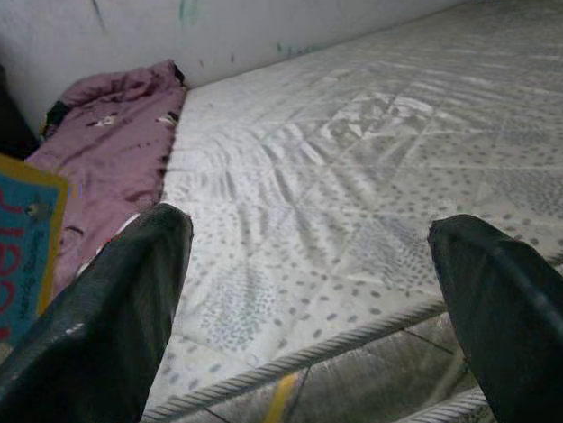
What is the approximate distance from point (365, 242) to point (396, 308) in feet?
0.296

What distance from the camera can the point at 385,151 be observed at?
0.521m

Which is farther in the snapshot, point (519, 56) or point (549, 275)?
point (519, 56)

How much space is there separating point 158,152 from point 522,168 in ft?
2.096

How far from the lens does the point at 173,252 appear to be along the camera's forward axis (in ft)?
0.284

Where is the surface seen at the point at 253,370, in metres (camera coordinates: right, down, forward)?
(-0.020, 0.116, 0.270)

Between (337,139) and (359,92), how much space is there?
25.1 cm

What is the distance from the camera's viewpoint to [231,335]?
1.000ft

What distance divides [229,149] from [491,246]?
26.18 inches

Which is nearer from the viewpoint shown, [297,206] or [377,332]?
[377,332]

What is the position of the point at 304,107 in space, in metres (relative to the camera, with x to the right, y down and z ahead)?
(0.052, -0.229, 0.808)

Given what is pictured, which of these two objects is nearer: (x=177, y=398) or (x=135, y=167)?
(x=177, y=398)

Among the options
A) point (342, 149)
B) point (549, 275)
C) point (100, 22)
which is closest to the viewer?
point (549, 275)

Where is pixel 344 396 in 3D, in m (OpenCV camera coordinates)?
(0.045, 0.131, 0.260)

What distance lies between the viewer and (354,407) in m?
0.262

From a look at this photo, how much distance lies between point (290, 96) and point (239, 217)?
55.6 centimetres

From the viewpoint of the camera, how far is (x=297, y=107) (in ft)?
2.702

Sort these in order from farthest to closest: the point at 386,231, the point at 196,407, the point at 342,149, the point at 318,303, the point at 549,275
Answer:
the point at 342,149 > the point at 386,231 > the point at 318,303 > the point at 196,407 > the point at 549,275

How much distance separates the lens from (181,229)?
95mm

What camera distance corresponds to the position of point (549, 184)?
1.180 feet

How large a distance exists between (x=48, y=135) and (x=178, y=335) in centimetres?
130.0

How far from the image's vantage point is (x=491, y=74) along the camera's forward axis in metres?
0.673

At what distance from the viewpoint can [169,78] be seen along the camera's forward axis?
1.304m
